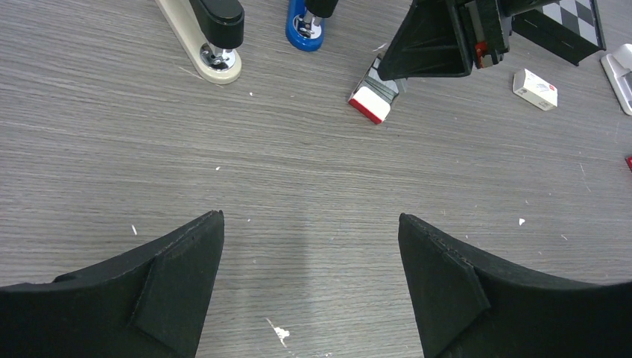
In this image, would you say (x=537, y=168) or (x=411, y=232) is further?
(x=537, y=168)

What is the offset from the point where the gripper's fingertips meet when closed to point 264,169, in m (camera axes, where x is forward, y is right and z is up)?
(0.104, -0.038, 0.027)

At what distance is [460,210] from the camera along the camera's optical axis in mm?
313

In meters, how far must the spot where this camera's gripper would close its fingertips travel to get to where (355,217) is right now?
0.12

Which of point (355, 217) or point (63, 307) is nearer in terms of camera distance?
point (63, 307)

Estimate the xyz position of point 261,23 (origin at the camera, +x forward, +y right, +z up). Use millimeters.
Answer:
(295, -50, 145)

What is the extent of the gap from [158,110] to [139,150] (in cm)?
3.4

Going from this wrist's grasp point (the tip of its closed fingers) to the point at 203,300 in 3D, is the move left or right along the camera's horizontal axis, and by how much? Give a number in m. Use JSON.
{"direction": "left", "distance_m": 0.040}

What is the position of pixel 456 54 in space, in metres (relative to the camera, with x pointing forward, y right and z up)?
(0.231, 0.102, 0.092)

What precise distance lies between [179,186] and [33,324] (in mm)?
184

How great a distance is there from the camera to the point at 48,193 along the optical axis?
19.8cm

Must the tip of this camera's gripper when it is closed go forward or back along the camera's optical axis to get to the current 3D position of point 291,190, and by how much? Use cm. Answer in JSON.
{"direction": "forward", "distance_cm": 10.6}

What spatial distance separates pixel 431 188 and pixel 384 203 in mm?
57

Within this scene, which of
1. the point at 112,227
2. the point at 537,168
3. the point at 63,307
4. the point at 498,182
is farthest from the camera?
the point at 537,168

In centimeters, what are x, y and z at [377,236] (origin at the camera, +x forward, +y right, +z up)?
(27.1, 5.2, -4.6)

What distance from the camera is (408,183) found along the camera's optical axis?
29.9 cm

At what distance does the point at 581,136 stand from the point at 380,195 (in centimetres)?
34.0

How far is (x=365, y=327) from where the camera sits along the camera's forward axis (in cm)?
24.4

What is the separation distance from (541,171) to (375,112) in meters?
0.23

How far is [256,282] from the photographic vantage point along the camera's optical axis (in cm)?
22.6

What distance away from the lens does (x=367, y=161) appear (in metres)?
0.29

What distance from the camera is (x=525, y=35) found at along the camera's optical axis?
45.0 cm

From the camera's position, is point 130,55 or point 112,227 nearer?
point 112,227

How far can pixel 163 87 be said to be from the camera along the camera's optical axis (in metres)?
0.24

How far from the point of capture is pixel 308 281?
9.41 inches

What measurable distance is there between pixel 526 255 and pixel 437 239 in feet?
0.94

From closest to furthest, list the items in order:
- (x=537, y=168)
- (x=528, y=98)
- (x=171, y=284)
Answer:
(x=171, y=284) < (x=537, y=168) < (x=528, y=98)
